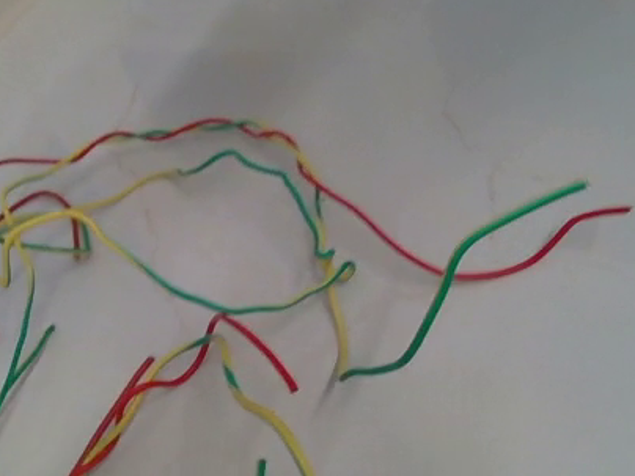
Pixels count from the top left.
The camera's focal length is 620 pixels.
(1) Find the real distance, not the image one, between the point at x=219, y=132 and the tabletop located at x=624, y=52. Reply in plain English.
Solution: Straight-line distance, the point at x=219, y=132 to the tabletop located at x=624, y=52: 8.2 in.
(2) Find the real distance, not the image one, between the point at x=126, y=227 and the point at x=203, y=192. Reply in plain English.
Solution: Straight-line distance, the point at x=126, y=227 to the point at x=203, y=192: 1.9 in.
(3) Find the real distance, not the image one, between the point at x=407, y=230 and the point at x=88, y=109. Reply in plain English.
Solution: Straight-line distance, the point at x=407, y=230 to the point at x=88, y=109: 10.3 in.
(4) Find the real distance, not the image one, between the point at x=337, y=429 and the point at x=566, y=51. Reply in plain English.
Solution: Straight-line distance, the point at x=337, y=429 to the point at x=566, y=51: 8.6 in.
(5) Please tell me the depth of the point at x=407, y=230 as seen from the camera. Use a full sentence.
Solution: Looking through the camera, the point at x=407, y=230 is about 11.1 in away.
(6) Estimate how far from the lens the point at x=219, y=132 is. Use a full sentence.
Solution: The scene depth at the point at x=219, y=132 is 14.4 in.
